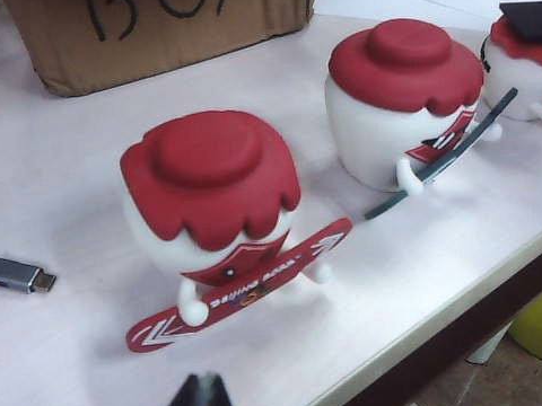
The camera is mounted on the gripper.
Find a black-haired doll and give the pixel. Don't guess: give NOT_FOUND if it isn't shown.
NOT_FOUND
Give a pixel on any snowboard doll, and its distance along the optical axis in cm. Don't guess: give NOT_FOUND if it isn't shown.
(219, 215), 16.3 cm
